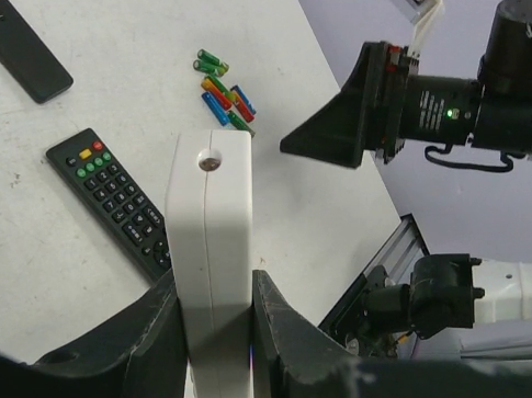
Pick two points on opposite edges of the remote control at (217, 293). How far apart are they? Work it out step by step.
Real span ≈ 1.9 cm
Opposite edges: (177, 293), (251, 293)
Apparent span = 251 − 177 = 74 px
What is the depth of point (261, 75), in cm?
59.4
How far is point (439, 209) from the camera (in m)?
0.79
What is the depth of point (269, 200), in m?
0.52
